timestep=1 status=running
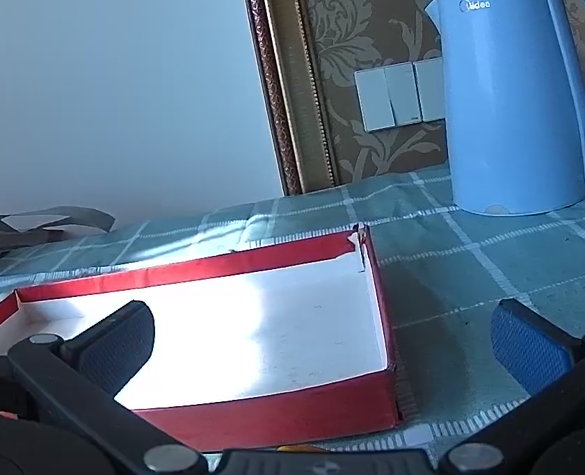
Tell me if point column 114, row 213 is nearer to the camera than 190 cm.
Yes.

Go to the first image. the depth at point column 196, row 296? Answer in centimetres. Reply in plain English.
Point column 196, row 296 has a depth from the camera of 40.3 cm.

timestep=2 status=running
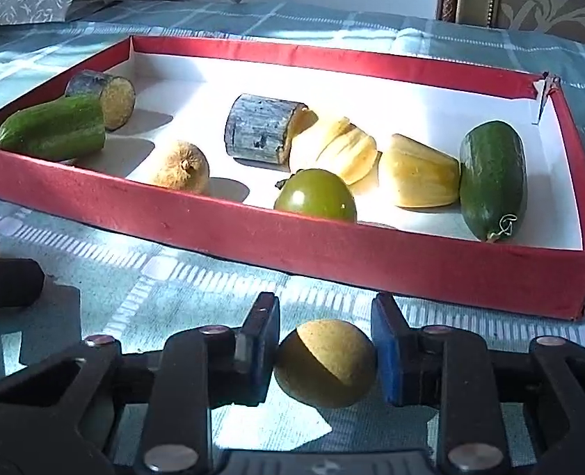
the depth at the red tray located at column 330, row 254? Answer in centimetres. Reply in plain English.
The estimated depth of the red tray located at column 330, row 254 from the camera is 19.4 cm.

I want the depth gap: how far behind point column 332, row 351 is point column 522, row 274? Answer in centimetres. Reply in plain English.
The camera's distance to point column 522, row 274 is greater than its distance to point column 332, row 351 by 5.0 cm.

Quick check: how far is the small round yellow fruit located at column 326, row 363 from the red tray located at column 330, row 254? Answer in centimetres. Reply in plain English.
The direct distance between the small round yellow fruit located at column 326, row 363 and the red tray located at column 330, row 254 works out to 7.6 cm.

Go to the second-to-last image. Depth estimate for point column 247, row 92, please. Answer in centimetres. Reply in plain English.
Seen from the camera, point column 247, row 92 lies at a depth of 75.3 cm.

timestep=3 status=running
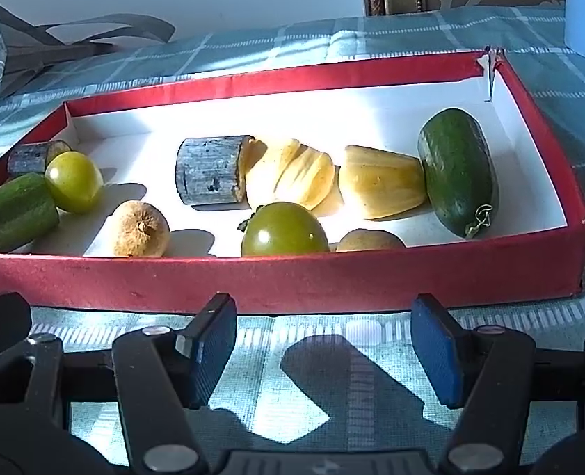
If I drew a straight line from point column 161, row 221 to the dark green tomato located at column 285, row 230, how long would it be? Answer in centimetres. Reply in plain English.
The estimated distance from the dark green tomato located at column 285, row 230 to point column 161, row 221 is 6.8 cm.

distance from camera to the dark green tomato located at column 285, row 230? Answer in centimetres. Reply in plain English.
From the viewpoint of this photo, the dark green tomato located at column 285, row 230 is 19.1 cm away.

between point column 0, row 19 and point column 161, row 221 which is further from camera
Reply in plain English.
Between point column 0, row 19 and point column 161, row 221, the object deeper in the scene is point column 0, row 19.

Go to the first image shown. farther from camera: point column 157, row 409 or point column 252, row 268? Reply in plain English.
Ranking point column 157, row 409 and point column 252, row 268 by depth, the farther comes out as point column 252, row 268.

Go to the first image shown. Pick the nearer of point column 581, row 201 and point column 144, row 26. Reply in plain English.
In the comparison between point column 581, row 201 and point column 144, row 26, the closer to the camera is point column 581, row 201.

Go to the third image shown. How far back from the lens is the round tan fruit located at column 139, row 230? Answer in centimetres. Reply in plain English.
From where the picture was taken, the round tan fruit located at column 139, row 230 is about 21.9 cm away.

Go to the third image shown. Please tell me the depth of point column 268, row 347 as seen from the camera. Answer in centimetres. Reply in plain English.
Looking through the camera, point column 268, row 347 is about 18.9 cm away.

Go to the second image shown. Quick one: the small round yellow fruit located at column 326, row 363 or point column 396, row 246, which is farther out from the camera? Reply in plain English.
Between point column 396, row 246 and the small round yellow fruit located at column 326, row 363, the one lying at greater depth is point column 396, row 246.

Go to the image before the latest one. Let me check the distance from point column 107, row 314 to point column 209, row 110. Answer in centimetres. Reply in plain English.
The segment joining point column 107, row 314 and point column 209, row 110 has a length of 17.5 cm.

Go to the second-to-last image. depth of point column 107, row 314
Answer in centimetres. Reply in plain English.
Relative to the camera, point column 107, row 314 sits at a depth of 19.2 cm.

